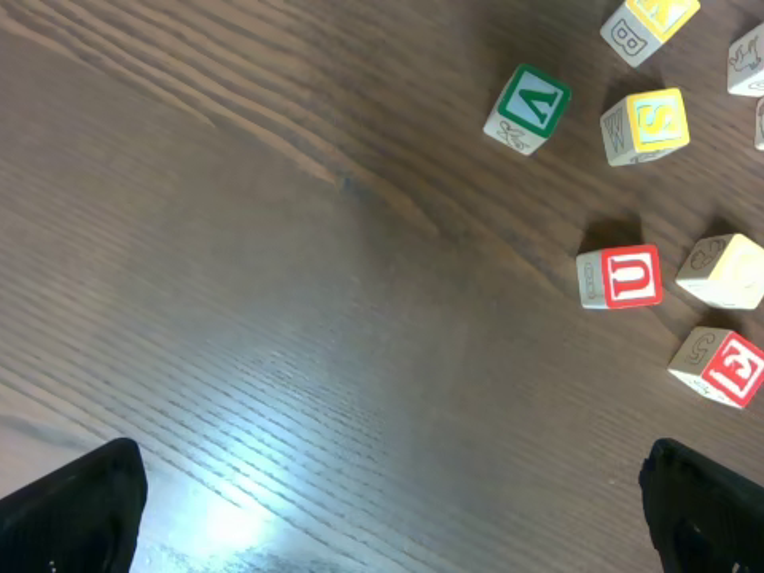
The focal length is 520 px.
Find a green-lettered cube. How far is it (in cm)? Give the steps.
Location: (535, 96)
Edge pixels: (502, 96), (555, 125)
Size in the image = sqrt((555 - 502)^2 + (125 - 96)^2) = 60 px
Real size: about 3.0 cm
Distance from the camera = focal length * real size / size in the image = 520 * 3.0 / 60 = 26.0 cm
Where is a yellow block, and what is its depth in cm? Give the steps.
Location: (656, 109)
Edge pixels: (653, 93), (662, 148)
Size in the image = sqrt((662 - 653)^2 + (148 - 93)^2) = 56 px
Real size: about 2.9 cm
Distance from the camera = focal length * real size / size in the image = 520 * 2.9 / 56 = 26.9 cm
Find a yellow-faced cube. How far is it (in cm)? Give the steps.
Location: (729, 268)
Edge pixels: (708, 303), (749, 240)
Size in the image = sqrt((749 - 708)^2 + (303 - 240)^2) = 75 px
Real size: about 3.8 cm
Distance from the camera = focal length * real size / size in the image = 520 * 3.8 / 75 = 26.3 cm
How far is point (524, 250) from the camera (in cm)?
28.9
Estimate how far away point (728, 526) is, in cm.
7.3
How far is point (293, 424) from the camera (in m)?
0.281
